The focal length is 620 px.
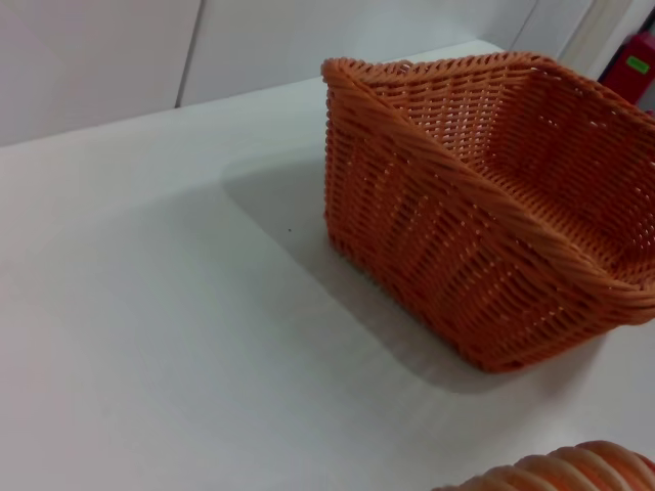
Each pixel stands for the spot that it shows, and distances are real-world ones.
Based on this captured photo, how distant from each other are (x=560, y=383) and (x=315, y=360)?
14.0cm

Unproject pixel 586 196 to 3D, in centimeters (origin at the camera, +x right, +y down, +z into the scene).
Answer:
(20.0, -3.9, 47.3)

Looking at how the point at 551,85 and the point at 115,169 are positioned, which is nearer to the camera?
the point at 115,169

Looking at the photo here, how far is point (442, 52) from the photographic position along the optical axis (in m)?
0.73

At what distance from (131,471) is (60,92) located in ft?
0.69

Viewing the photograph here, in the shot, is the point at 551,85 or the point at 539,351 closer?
the point at 539,351

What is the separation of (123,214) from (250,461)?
5.75 inches

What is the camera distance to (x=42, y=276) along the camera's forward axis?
26.5 centimetres

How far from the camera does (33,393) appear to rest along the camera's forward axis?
0.22 metres

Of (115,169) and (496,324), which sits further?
(115,169)

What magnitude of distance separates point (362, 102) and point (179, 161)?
133mm

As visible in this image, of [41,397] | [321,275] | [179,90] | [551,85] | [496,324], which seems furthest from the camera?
[551,85]

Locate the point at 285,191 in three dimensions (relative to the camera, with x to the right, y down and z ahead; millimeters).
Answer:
(-22, -35, 383)

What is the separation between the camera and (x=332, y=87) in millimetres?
296

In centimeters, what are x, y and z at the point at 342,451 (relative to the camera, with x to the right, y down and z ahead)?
(0.9, 8.1, 25.0)

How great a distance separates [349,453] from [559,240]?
0.384 ft

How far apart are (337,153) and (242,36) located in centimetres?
15.7

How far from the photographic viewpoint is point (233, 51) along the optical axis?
42.6cm

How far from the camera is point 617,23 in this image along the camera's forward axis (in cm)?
219.7

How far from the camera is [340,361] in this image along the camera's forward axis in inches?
11.32

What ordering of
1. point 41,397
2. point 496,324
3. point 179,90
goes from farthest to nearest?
point 179,90, point 496,324, point 41,397

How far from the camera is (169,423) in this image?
23.2cm

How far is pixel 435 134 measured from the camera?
1.406 ft
